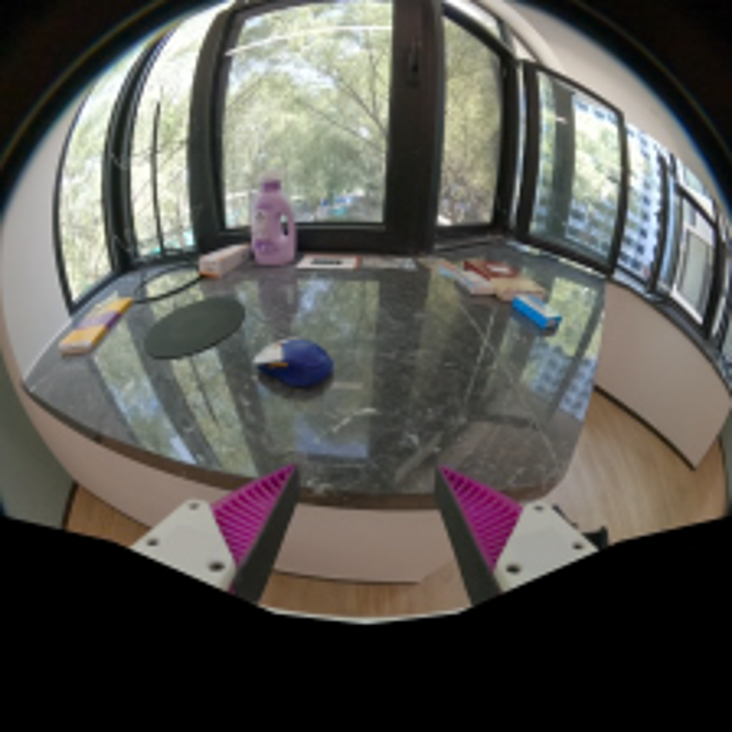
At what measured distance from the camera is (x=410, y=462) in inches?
10.95

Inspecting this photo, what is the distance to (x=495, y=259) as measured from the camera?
0.905 meters

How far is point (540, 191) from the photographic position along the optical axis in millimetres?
989

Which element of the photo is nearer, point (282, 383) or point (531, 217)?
point (282, 383)

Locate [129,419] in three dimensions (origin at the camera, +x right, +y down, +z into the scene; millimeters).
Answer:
(-327, 76, 283)

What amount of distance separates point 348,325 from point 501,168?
1.229m

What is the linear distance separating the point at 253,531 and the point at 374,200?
0.883 metres

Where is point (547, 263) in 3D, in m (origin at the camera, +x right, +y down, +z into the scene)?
(0.789, -0.445, 1.005)

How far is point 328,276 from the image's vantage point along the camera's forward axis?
660mm

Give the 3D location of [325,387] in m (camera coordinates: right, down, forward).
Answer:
(-0.052, 0.028, 0.361)

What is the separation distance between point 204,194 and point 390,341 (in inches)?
30.27

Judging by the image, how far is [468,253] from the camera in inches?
36.27

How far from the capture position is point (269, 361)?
1.154 ft

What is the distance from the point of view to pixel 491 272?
0.678 meters

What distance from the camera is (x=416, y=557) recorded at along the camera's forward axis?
674 millimetres

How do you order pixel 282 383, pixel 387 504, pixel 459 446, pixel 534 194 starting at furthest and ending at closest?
pixel 534 194 > pixel 282 383 > pixel 459 446 > pixel 387 504

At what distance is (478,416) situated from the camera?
32.9cm

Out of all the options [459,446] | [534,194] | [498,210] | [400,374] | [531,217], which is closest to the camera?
[459,446]

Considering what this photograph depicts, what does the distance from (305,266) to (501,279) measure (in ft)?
1.664

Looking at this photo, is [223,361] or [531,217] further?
[531,217]

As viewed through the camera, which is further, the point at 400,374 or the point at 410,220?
the point at 410,220

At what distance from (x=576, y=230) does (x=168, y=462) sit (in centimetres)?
173.1

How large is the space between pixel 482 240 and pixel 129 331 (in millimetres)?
1255
